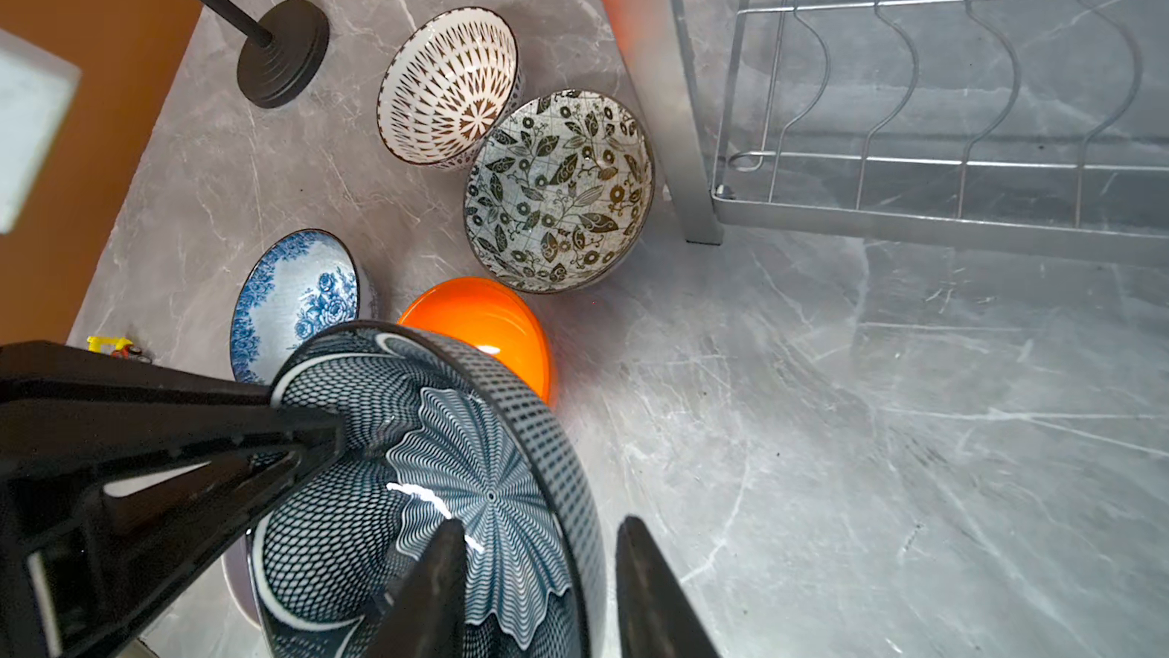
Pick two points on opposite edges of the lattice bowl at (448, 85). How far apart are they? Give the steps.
Physical size: about 11.4 cm
Edge pixels: (396, 156), (503, 19)
Size in pixels = sqrt((503 - 396)^2 + (156 - 19)^2) = 174 px
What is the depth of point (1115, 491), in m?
0.205
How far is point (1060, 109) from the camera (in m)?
0.247
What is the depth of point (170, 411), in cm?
12.5
